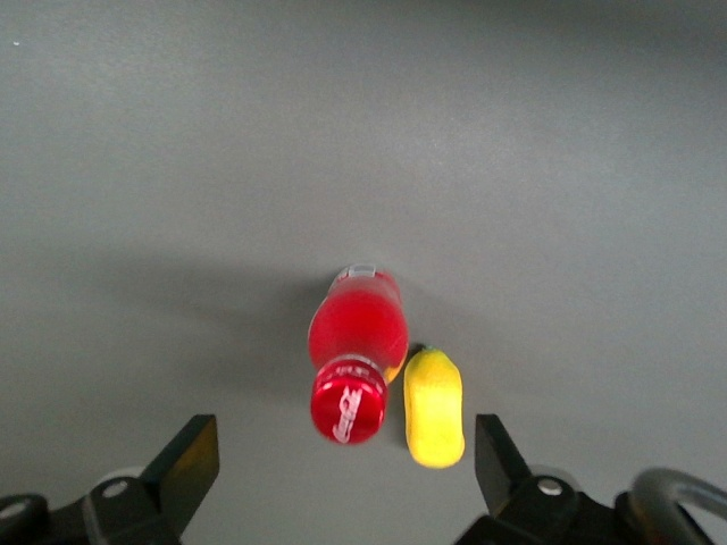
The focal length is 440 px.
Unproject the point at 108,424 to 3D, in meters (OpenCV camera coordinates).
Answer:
(-0.204, 0.118, 0.339)

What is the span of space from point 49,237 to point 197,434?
0.273 metres

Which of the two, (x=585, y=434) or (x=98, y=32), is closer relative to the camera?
(x=98, y=32)

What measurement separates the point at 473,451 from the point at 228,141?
296 millimetres

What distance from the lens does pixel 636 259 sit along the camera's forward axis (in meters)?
0.317

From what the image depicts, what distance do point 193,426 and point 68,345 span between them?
264 mm

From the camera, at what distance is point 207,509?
350 millimetres

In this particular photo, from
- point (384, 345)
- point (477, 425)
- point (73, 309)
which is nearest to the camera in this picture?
point (477, 425)

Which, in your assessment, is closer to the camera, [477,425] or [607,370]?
[477,425]

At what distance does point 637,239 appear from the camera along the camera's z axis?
1.034 feet

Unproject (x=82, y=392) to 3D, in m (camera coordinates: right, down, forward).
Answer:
(-0.221, 0.092, 0.335)

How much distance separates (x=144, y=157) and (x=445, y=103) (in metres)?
0.214

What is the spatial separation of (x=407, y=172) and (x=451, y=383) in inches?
5.84

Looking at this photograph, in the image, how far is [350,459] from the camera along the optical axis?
1.125 ft

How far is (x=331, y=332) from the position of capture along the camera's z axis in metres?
0.187

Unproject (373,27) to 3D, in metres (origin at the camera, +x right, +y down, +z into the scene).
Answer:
(0.003, -0.166, 0.293)

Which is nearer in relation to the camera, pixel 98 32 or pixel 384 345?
pixel 384 345

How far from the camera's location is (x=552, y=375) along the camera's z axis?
13.05 inches

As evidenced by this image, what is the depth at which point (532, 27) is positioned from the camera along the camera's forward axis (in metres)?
0.293

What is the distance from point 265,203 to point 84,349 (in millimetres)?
179

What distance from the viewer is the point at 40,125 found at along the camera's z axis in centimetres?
30.4

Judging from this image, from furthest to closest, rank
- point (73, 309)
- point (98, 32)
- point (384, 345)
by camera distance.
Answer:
point (73, 309), point (98, 32), point (384, 345)

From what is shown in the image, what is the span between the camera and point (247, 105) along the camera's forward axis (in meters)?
0.301
